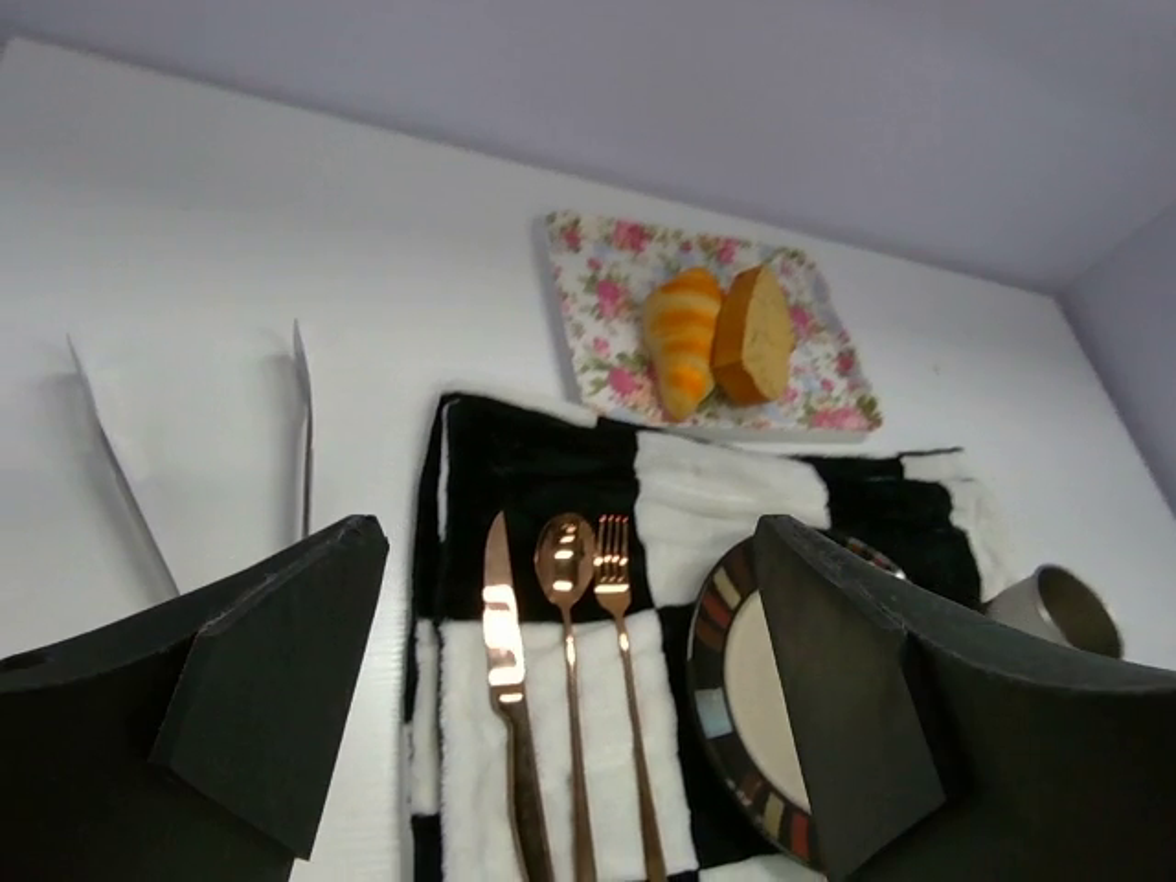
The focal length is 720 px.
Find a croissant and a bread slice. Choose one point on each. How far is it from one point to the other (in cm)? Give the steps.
Croissant: pixel (680, 316), depth ≈ 56.1 cm
Bread slice: pixel (754, 331), depth ≈ 55.7 cm
Difference across the image ≈ 5.8 cm
Depth difference = 56.1 - 55.7 = 0.4 cm
Total distance = sqrt(difference across the image^2 + depth difference^2) = sqrt(5.8^2 + 0.4^2) = 5.8 cm
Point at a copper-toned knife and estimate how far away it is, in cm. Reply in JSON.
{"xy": [500, 607], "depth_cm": 41.7}
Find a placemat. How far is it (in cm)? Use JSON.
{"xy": [544, 460], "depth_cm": 47.7}
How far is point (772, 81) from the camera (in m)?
0.61
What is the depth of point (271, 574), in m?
0.11
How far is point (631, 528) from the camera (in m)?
0.48
